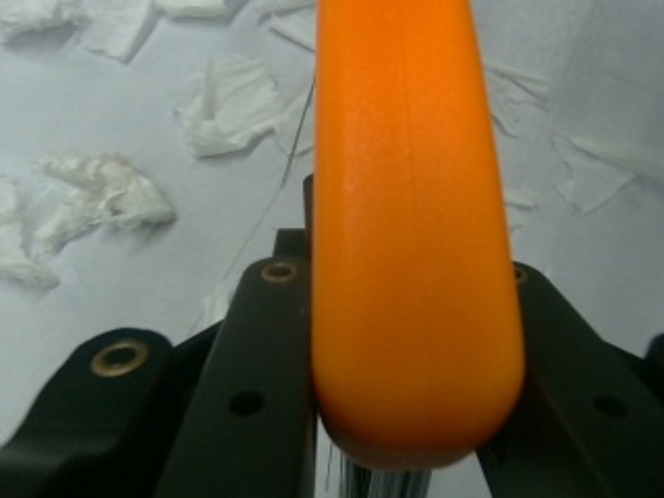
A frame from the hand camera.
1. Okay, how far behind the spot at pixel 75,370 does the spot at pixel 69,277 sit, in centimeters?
12.2
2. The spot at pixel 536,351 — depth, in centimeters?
6.5
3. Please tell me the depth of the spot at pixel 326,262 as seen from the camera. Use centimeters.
6.9
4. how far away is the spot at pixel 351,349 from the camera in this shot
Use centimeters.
6.3
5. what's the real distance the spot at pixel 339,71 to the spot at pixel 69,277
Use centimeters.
15.9
